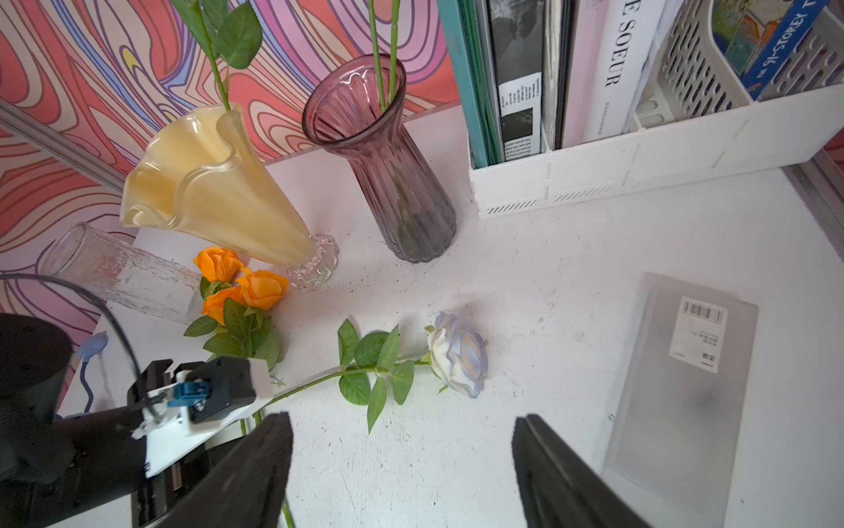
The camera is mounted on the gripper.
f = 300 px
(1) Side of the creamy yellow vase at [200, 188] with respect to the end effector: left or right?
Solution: Left.
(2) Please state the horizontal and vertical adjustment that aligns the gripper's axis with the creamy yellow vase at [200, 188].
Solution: Left: 18.9 cm, then up: 2.6 cm.
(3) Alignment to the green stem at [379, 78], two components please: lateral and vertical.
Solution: Left: 2.8 cm, then up: 10.8 cm.
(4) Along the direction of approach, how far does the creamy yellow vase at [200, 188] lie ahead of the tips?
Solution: 20.2 cm.
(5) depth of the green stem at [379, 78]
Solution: 26.2 cm.
